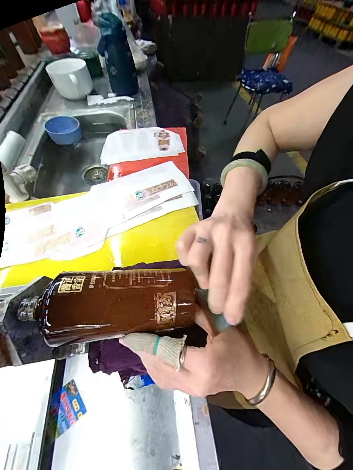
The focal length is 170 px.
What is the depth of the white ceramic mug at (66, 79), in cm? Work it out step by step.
Endpoints: (48, 76), (90, 76)
Real size ≈ 16.3 cm
Size in pixels = 90 - 48 = 42 px
Depth = focal length × real size / size in pixels = 170 × 16.3 / 42 = 66.0 cm
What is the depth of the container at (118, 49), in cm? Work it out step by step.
Endpoints: (103, 12), (126, 96)
Real size ≈ 32.1 cm
Size in pixels = √((126 - 103)² + (96 - 12)²) = 87 px
Depth = focal length × real size / size in pixels = 170 × 32.1 / 87 = 62.7 cm
